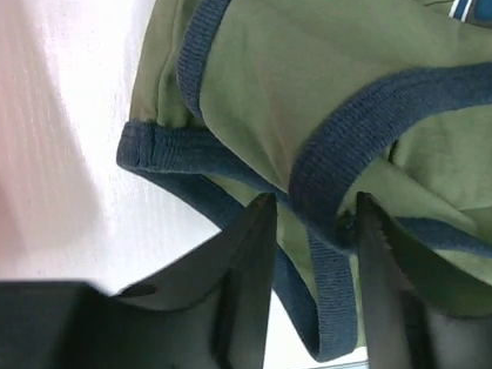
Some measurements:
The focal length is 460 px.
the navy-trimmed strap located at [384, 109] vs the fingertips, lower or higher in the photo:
higher
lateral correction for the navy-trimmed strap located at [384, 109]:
right
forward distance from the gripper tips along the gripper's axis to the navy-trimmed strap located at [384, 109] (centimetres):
0.8
